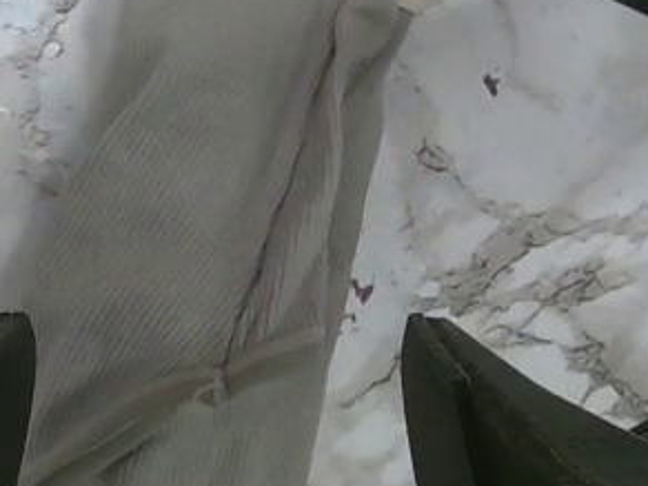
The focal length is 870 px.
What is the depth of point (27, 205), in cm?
21.4
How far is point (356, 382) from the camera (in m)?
0.26
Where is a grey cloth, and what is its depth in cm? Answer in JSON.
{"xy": [187, 289], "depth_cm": 20.3}
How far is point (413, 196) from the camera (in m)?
0.27
